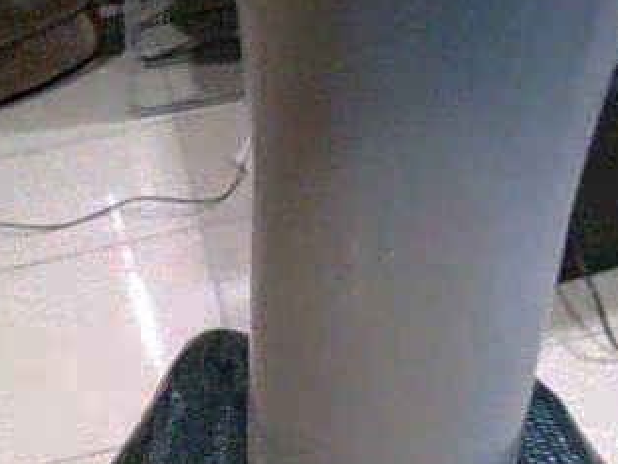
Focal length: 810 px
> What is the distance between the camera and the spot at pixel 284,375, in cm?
5.7
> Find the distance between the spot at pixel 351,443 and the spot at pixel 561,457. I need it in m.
0.021
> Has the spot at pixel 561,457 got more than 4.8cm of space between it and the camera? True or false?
true
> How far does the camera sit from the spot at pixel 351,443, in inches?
2.2
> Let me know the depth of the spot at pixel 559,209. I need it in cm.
5.7
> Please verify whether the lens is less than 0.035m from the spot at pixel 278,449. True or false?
false
